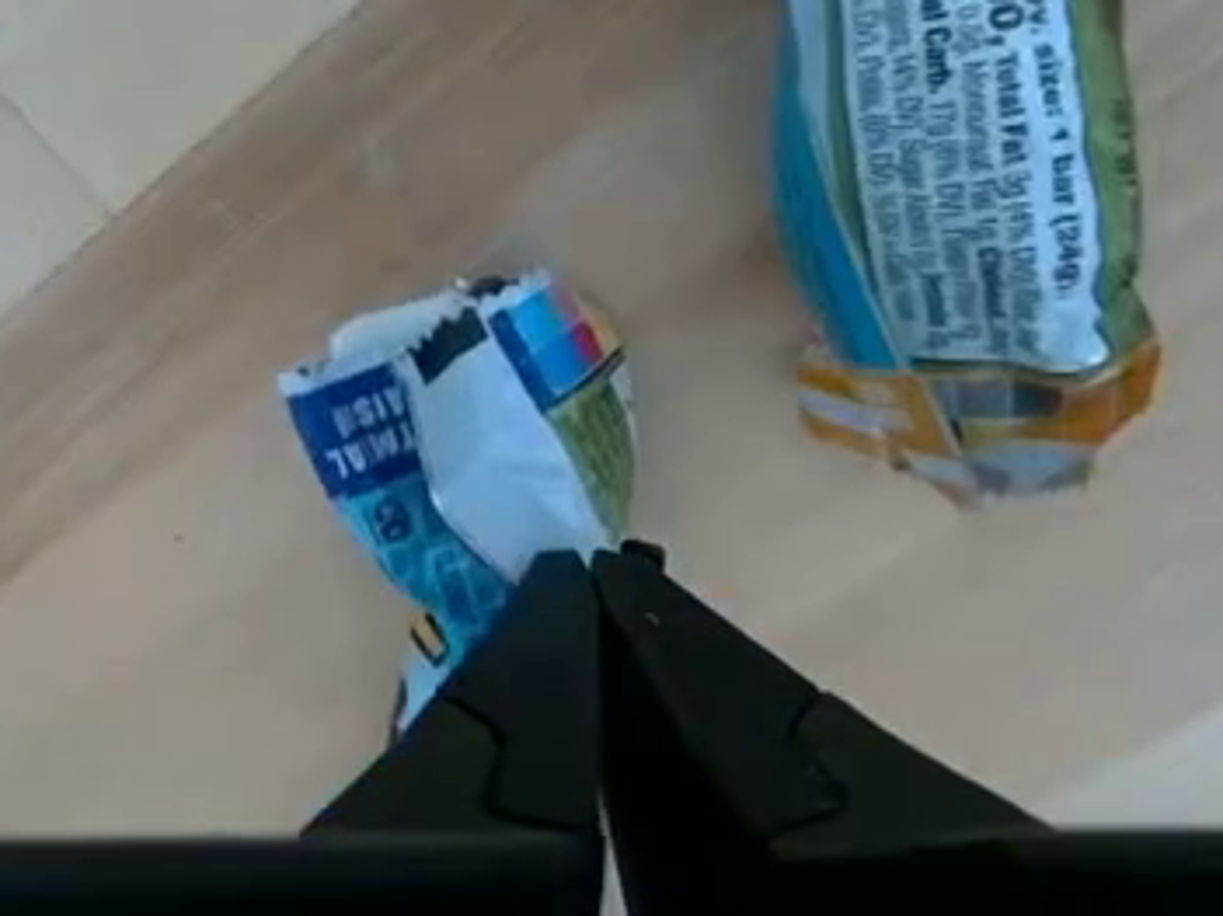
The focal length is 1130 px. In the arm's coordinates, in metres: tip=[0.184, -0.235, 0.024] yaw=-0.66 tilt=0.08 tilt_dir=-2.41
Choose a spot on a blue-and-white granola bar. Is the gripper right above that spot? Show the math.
Blue-and-white granola bar: at (465, 447)
Spot straight below the gripper: (569, 520)
Offset right in the image ≈ -0.011 m
Offset up in the image ≈ 0.008 m
Image right, in the arm's axes = (cos(yaw), sin(yaw)) = (cos(-0.66), sin(-0.66)) = (0.790, -0.613)
Image up, in the arm's axes = (-sin(yaw), cos(yaw)) = (0.613, 0.790)
Move = offset right * image right + offset up * image up = -0.011 * (0.790, -0.613) + 0.008 * (0.613, 0.790) = (-0.004, 0.013) m
Goal = tip + move = (0.184, -0.235) + (-0.004, 0.013) = (0.180, -0.222) m
Distance to move = sqrt((-0.004)^2 + 0.013^2) = 0.014 m
Lined up (within 0.02 m)? 0.014 < 0.02, so yes
